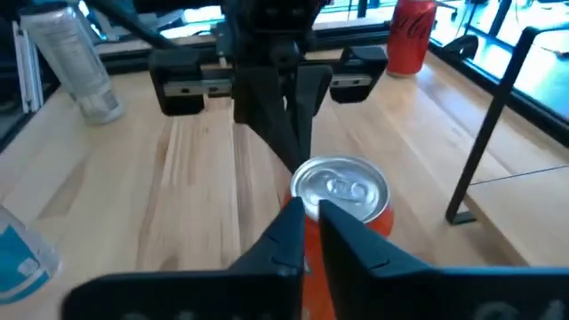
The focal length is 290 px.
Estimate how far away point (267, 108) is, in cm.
20.4
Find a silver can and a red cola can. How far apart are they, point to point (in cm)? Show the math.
Silver can: pixel (54, 27), depth ≈ 34.2 cm
Red cola can: pixel (413, 13), depth ≈ 43.7 cm
Difference across the image ≈ 47.5 cm
Depth difference = 43.7 - 34.2 = 9.5 cm
Straight-line distance = √(difference across the image² + depth difference²) = √(47.5² + 9.5²) = 48.4 cm
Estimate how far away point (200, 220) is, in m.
0.30
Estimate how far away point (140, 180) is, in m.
0.34
